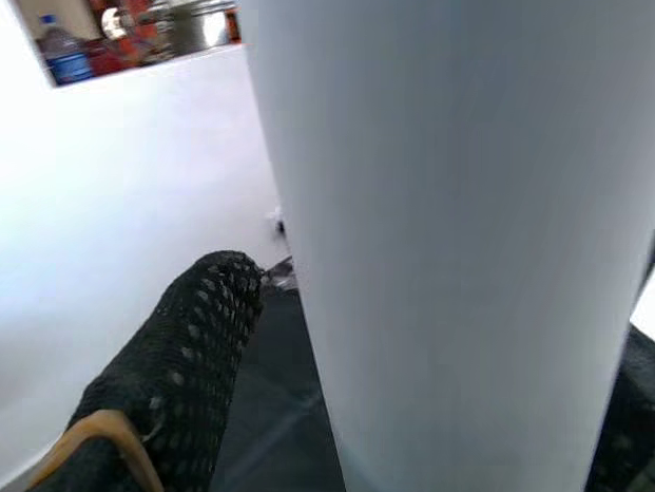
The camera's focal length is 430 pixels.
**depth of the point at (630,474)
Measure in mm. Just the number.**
59

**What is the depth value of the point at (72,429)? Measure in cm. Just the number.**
5.7

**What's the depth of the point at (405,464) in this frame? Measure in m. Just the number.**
0.062

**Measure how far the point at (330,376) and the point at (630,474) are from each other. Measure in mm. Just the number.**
43

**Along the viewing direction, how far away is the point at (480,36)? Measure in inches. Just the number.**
1.5

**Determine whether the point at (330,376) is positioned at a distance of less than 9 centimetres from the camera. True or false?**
True

